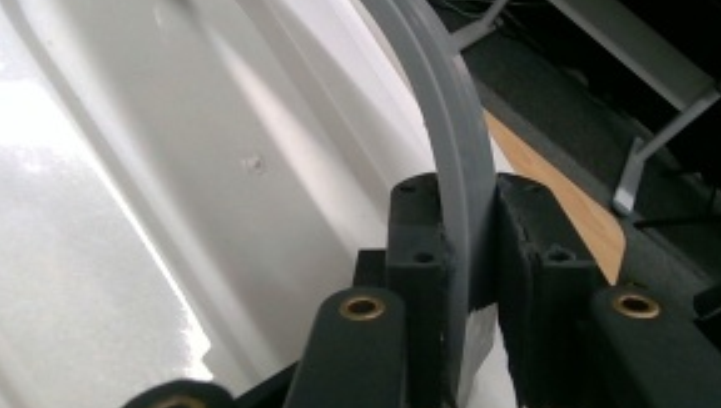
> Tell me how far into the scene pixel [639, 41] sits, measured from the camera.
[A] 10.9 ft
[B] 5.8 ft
B
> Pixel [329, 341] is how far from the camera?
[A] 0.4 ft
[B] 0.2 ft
B
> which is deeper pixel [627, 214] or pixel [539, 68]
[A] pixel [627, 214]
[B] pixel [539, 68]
B
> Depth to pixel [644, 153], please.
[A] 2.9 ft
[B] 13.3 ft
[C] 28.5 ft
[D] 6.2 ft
D
